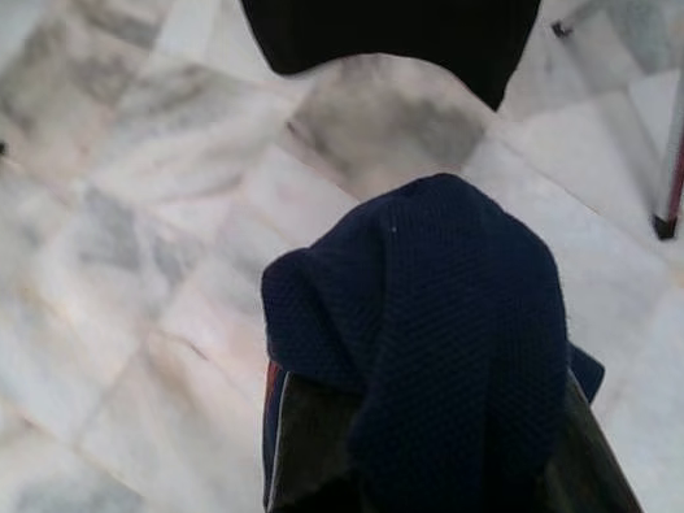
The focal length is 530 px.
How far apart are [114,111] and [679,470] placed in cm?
103.5

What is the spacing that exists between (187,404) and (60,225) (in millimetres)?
403

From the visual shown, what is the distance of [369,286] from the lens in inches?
2.54

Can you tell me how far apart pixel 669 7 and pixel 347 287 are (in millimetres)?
1126

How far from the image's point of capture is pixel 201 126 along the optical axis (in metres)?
0.934

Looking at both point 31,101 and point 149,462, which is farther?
point 31,101

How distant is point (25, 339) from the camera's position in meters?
0.799

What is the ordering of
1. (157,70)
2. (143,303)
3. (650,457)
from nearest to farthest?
(650,457) → (143,303) → (157,70)

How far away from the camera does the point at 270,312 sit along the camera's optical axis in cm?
7.0

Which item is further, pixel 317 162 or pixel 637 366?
pixel 317 162

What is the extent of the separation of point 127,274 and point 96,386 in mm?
179

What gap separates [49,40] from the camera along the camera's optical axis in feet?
3.516

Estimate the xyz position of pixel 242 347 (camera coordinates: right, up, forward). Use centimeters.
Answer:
(-14.5, -13.2, 75.7)

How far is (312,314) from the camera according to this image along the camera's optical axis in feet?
0.216

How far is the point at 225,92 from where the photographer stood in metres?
0.961

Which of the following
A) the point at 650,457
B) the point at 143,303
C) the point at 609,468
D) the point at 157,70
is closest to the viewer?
the point at 609,468

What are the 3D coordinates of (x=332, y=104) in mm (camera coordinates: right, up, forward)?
(-16, 264, 923)

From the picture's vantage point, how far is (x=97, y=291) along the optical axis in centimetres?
82.1

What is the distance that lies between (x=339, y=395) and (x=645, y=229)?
0.829m

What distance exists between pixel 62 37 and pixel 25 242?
48.0 cm

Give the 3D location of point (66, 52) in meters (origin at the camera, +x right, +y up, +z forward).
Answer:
(-0.563, 0.417, 1.051)

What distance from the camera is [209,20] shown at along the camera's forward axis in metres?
1.047

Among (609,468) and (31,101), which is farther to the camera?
(31,101)
